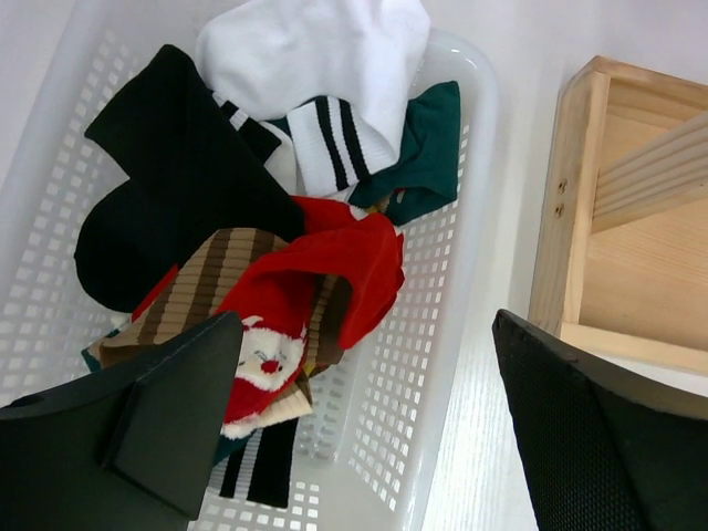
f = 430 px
Can you tell how much farther the camera is from the basket seen at (x=448, y=321) than from the socks seen at (x=332, y=266) in centimetres? Answer in JSON. -> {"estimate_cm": 3.3}
Give the depth of pixel (x=111, y=271) relative to the camera. I need it in centimetres. Answer in JSON. -> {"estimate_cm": 27.9}
Please report the distance between the lens and pixel (x=101, y=153). I need it in centimetres. Answer in JSON. -> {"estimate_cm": 28.1}
Pixel (x=337, y=306) nearer to the lens than pixel (x=622, y=475)? Answer in JSON. -> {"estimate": false}
Give the depth of pixel (x=60, y=68) relative to the camera. I need it in centimetres. Answer in JSON. -> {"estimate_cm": 25.0}
does the camera sit more than 50 centimetres from pixel (x=328, y=486)
Answer in JSON. -> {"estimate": false}
How far from the basket seen at (x=448, y=321) is the socks seen at (x=332, y=266) in centimetres? Answer in JSON. -> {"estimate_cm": 8.0}
